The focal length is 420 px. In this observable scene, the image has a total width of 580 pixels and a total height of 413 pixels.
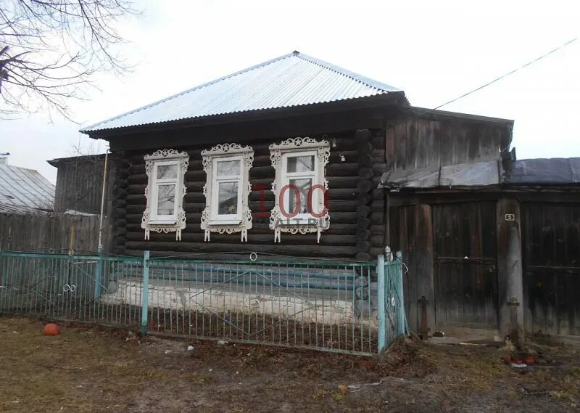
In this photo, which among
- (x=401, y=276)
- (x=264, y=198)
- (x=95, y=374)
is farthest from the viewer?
(x=264, y=198)

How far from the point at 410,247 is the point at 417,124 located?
7.26 ft

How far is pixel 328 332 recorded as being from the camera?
6.95 m

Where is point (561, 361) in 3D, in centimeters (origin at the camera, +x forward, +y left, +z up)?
(577, -376, -214)

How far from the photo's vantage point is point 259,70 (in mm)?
11680

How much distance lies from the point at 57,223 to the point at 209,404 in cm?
790

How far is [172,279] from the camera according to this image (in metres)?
9.09

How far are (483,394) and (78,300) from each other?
315 inches

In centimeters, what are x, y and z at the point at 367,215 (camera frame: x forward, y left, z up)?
(745, -138, -17)

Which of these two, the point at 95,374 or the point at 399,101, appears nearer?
the point at 95,374

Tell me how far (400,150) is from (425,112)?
0.77 meters

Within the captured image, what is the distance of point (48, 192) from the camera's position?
18484 mm

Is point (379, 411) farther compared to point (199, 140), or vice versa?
point (199, 140)

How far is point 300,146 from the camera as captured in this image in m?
8.05

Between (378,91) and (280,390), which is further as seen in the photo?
(378,91)

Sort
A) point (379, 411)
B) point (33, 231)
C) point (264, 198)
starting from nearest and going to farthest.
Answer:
1. point (379, 411)
2. point (264, 198)
3. point (33, 231)

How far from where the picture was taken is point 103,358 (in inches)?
235

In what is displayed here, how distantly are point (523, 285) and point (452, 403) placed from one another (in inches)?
120

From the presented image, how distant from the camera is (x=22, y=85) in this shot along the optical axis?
26.6ft

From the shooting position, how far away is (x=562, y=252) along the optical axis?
6.41 m

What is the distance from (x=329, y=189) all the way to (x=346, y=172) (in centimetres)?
44

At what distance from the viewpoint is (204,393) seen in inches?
183

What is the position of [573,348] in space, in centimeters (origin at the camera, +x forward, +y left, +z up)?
(612, -416, -208)
